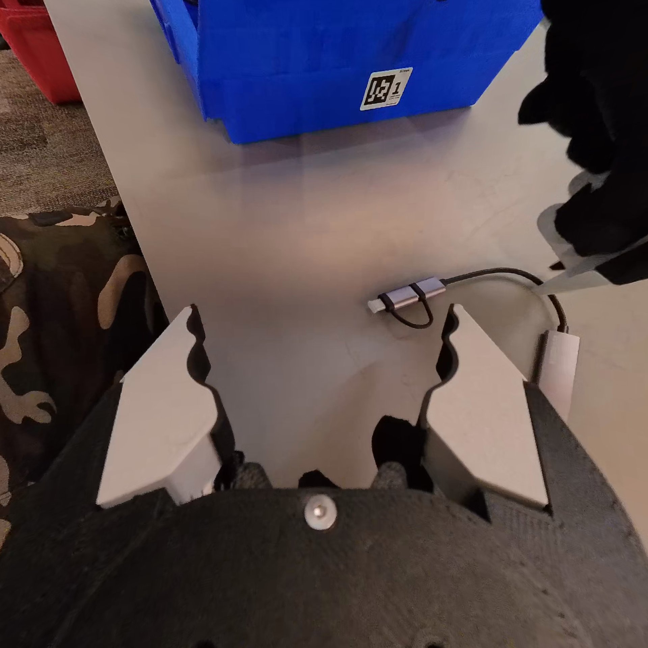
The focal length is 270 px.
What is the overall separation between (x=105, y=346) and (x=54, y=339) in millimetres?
30

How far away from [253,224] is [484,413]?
19.2cm

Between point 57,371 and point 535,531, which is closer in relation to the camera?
point 535,531

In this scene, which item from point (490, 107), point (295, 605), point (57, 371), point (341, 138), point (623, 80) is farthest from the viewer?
point (490, 107)

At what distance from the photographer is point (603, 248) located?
0.467 feet

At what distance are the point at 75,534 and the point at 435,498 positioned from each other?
0.218 ft

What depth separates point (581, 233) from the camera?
12.5cm

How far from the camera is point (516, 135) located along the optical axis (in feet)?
0.962

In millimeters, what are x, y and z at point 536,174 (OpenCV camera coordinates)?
(218, -153, 279)

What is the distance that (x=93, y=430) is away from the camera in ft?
0.220

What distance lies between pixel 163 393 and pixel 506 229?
0.293 m

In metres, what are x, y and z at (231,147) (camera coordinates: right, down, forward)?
(-0.076, -0.145, 0.224)

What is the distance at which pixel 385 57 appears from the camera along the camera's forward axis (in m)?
0.200

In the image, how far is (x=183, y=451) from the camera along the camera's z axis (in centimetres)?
6.3

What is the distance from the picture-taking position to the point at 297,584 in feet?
0.135

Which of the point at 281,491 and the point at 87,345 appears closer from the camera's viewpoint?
the point at 281,491

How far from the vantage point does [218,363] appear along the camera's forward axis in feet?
0.560
